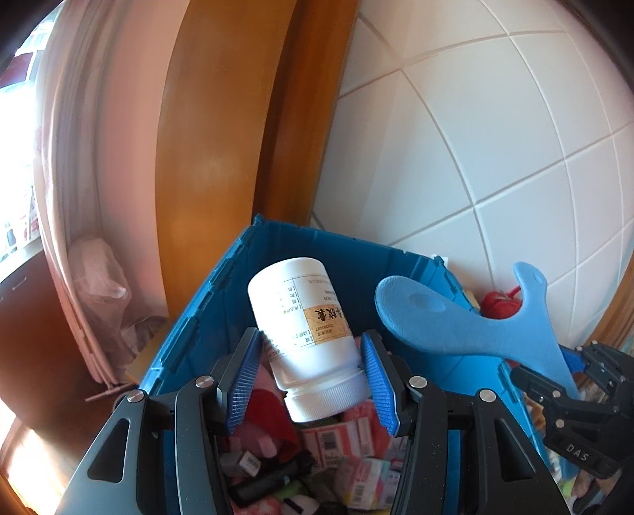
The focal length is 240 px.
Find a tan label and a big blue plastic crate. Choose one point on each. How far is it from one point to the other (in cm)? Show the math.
Tan label: at (328, 323), depth: about 11.0 cm
Big blue plastic crate: at (222, 300), depth: about 27.5 cm
Difference across the image: about 11.4 cm
Depth difference = 27.5 - 11.0 = 16.5 cm
Straight-line distance = sqrt(difference across the image^2 + depth difference^2) = sqrt(11.4^2 + 16.5^2) = 20.1 cm
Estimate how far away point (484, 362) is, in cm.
26.4
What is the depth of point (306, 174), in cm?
50.6
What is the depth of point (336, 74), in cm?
38.1
